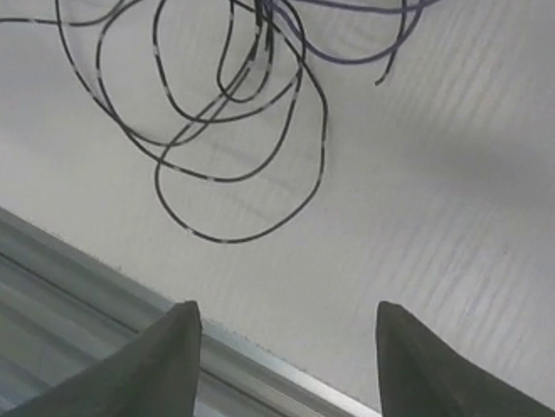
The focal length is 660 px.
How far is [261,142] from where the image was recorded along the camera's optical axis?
28.2 cm

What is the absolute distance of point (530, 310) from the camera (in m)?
0.256

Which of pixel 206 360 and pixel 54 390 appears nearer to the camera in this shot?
pixel 54 390

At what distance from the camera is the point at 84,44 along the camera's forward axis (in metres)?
0.303

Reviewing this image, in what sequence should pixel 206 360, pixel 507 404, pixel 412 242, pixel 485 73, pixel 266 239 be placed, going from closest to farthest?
pixel 507 404
pixel 485 73
pixel 412 242
pixel 266 239
pixel 206 360

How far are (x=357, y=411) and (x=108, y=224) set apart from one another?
14.7 cm

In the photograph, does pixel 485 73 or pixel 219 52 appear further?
pixel 219 52

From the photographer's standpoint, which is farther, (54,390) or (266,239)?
(266,239)

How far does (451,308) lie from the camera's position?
0.267 m

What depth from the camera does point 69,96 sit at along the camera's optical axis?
1.020ft

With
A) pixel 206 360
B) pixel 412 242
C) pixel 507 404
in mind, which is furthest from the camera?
pixel 206 360

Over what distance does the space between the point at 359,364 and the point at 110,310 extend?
12.8cm

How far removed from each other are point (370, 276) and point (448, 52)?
9.5 centimetres

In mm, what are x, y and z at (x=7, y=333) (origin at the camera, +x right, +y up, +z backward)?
(-145, -67, -350)

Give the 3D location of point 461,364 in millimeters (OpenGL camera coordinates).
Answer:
(29, -24, -100)

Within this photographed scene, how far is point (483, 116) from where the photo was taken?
0.819 feet

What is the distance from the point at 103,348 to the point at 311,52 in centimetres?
18.0

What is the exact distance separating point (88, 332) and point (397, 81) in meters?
0.197

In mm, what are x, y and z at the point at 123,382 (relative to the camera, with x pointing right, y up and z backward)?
(-22, -25, -92)

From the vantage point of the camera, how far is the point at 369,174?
0.880 ft

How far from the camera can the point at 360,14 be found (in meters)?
0.259

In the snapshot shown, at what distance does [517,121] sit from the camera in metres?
0.246

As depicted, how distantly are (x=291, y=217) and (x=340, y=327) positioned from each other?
0.173 feet
